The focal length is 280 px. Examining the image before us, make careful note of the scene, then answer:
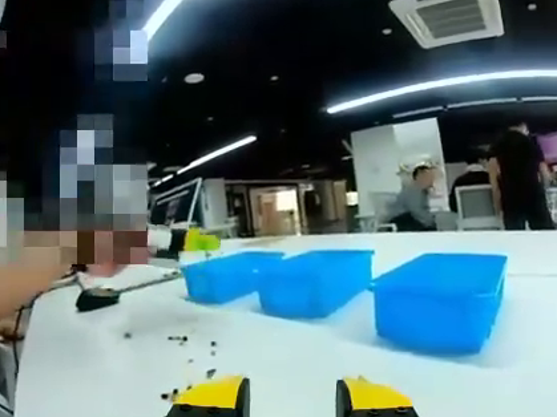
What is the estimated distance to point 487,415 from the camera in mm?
96

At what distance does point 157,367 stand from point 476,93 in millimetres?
4869

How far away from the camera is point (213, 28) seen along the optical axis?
2.175m

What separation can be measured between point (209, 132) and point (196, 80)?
1.591 metres

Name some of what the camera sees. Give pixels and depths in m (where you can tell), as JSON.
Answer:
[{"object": "resistors", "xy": [190, 360], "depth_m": 0.233}, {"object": "cable", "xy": [99, 299]}, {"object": "bins", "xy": [226, 276], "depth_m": 0.430}]

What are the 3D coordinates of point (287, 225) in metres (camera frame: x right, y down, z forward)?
(0.151, 0.268, 4.534)

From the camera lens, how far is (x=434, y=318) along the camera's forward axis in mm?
191

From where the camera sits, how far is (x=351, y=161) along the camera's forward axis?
14.907 ft

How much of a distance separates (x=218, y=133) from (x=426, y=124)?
3.360 m

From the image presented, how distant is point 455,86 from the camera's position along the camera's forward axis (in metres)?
3.242

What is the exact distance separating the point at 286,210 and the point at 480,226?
301.4 centimetres

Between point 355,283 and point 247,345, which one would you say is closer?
point 247,345

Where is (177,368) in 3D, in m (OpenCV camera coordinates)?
(-0.096, 0.144, 0.216)

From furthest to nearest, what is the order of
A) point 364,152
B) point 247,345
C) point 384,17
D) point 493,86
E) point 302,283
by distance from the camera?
point 364,152 > point 493,86 > point 384,17 > point 302,283 > point 247,345

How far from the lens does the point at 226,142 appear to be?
15.399ft

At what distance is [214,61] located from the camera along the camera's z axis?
9.003 ft

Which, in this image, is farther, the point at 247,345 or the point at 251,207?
the point at 251,207

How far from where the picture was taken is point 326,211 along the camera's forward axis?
14.799 ft
